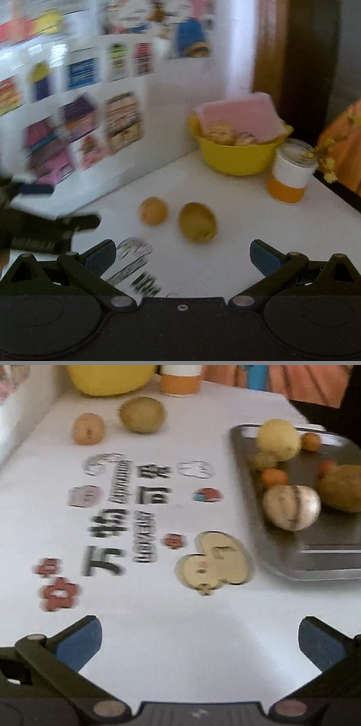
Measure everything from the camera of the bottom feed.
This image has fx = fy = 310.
The z-distance from the camera to the big yellow fruit at (279, 440) is 350 mm.
From the lens, the orange-and-white cup at (181, 369) is about 505 mm away.
From the look of it, the striped melon at (288, 507) is 259 mm from the camera.
